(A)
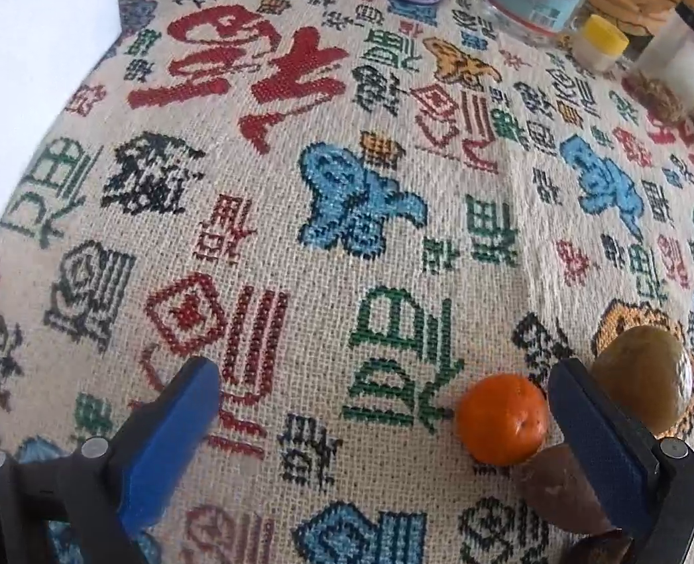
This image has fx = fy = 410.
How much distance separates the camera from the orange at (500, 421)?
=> 12 centimeters
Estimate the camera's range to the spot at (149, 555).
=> 10 centimeters
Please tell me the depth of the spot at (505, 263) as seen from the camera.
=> 18 centimeters
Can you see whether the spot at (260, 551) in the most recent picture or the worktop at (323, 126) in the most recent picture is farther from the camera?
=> the worktop at (323, 126) in the most recent picture
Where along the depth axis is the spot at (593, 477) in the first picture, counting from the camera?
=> 8 centimeters
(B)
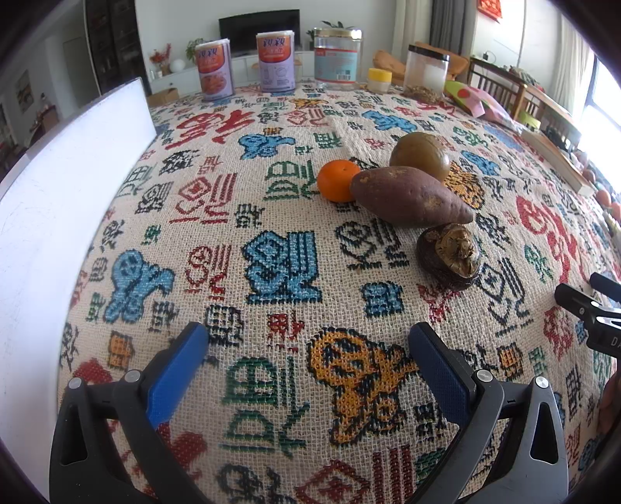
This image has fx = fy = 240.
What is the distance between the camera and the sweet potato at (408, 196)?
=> 13 centimeters
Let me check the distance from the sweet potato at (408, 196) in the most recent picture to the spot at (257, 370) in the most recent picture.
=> 12 centimeters
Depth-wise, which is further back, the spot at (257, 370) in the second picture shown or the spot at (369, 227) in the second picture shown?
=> the spot at (369, 227) in the second picture shown
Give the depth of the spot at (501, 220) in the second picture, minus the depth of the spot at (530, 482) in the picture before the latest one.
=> 5 centimeters
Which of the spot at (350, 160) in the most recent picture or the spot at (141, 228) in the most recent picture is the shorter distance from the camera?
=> the spot at (141, 228) in the most recent picture
